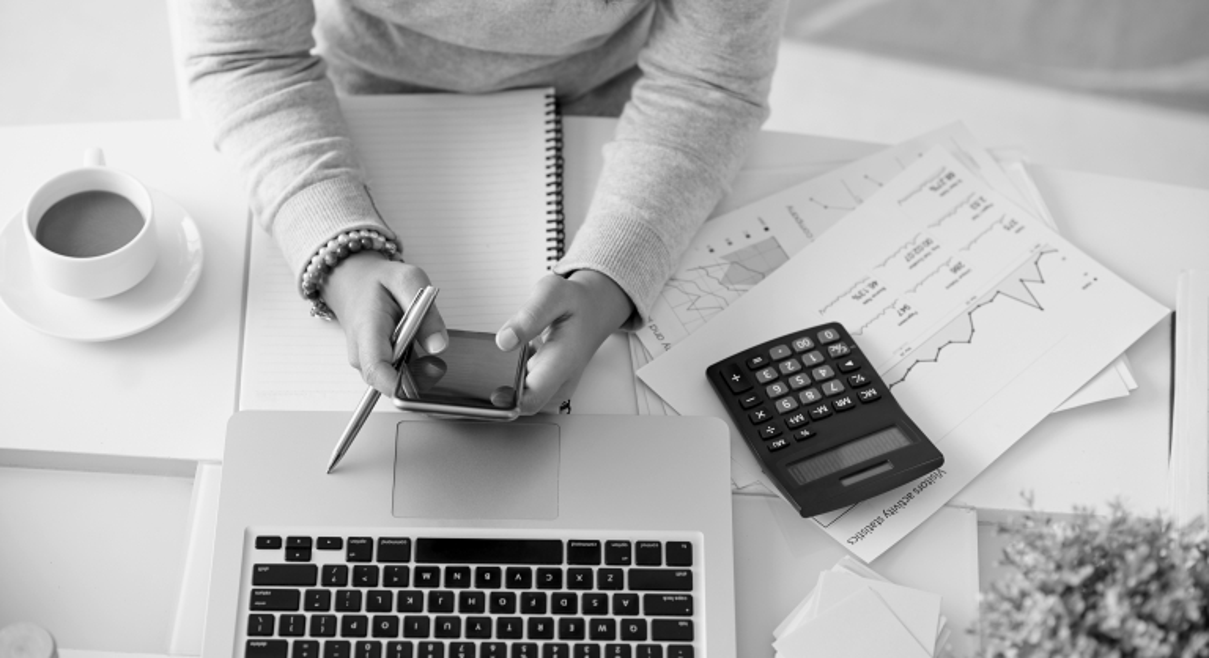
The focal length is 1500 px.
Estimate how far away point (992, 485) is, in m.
0.881
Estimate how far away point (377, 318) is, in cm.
86.5
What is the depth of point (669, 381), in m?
0.904
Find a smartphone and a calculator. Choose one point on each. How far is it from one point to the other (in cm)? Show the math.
Smartphone: at (463, 378), depth: about 83.7 cm
Calculator: at (822, 421), depth: about 88.3 cm
Difference in the image plane: about 20.8 cm
Depth difference = 88.3 - 83.7 = 4.6 cm
Total distance = sqrt(difference in the image plane^2 + depth difference^2) = sqrt(20.8^2 + 4.6^2) = 21.3 cm
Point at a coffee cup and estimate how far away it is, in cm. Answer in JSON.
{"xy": [92, 230], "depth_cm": 89.0}
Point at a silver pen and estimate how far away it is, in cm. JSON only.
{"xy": [395, 361], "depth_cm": 84.1}
